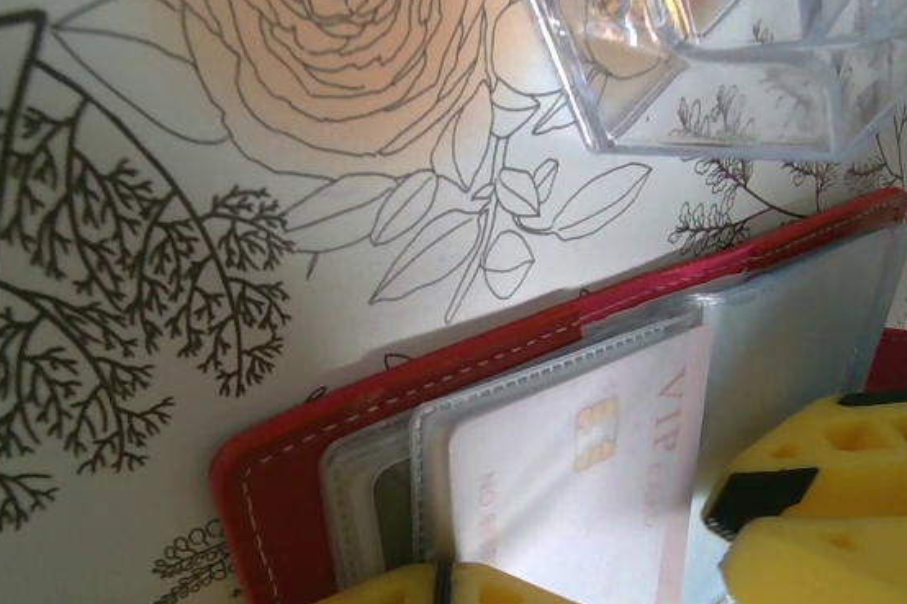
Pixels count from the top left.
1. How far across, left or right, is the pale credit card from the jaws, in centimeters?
2.1 centimetres right
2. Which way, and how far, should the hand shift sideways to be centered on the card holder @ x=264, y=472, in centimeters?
2.2 centimetres left
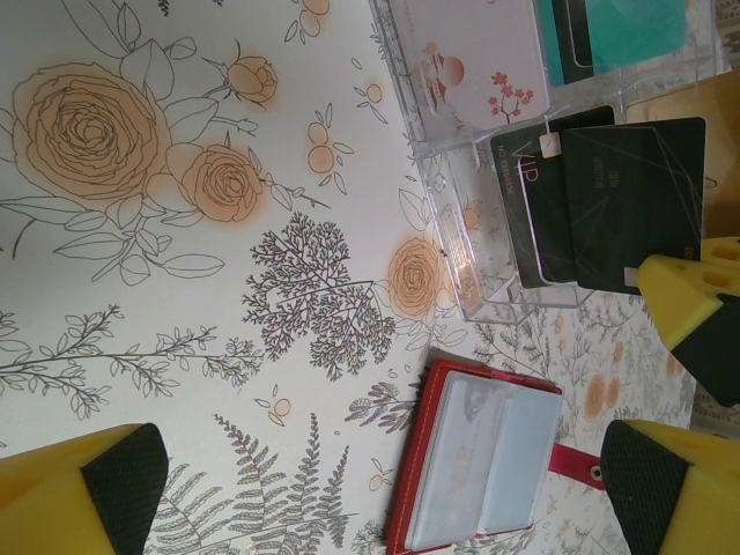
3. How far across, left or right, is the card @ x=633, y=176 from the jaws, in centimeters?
11.2 centimetres right
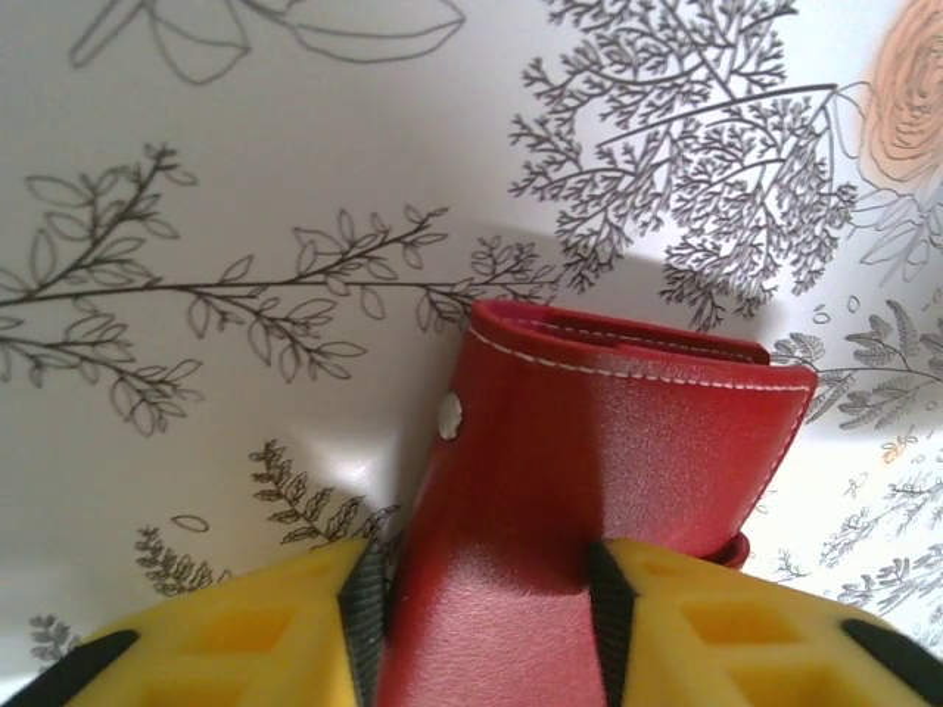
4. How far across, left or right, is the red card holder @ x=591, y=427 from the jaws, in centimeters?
1.4 centimetres right
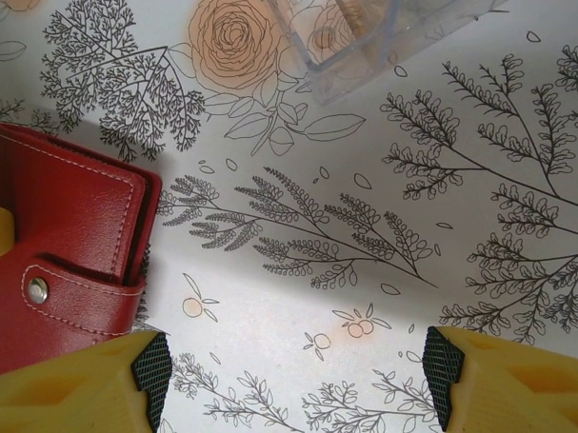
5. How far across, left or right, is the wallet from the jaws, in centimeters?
8.6 centimetres left
